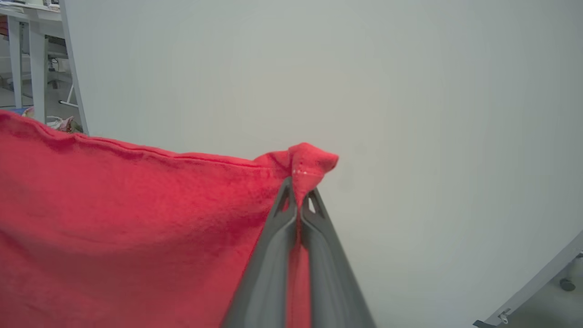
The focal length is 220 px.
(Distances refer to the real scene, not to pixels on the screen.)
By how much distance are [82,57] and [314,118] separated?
654 mm

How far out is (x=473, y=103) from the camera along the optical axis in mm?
331

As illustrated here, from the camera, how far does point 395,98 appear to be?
36.5 centimetres

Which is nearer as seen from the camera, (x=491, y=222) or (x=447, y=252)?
(x=491, y=222)

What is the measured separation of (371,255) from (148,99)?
64.9 cm

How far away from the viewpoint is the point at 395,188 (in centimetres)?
42.5

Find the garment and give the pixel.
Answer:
(136, 214)

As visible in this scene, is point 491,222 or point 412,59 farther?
point 491,222

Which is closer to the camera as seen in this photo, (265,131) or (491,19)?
(491,19)

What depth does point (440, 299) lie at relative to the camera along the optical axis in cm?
48.6

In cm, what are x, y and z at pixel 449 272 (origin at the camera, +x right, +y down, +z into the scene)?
(33.3, 22.5, 45.2)

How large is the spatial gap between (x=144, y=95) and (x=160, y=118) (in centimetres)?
6.6

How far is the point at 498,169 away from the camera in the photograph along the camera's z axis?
0.353 meters

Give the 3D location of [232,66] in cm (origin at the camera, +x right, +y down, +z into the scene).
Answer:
(-11.1, -19.1, 43.9)

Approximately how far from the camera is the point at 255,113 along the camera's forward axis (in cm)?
46.2

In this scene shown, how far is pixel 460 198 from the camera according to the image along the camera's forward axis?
1.284ft

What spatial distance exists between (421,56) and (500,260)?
409 mm

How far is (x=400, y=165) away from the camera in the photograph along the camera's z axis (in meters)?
0.405
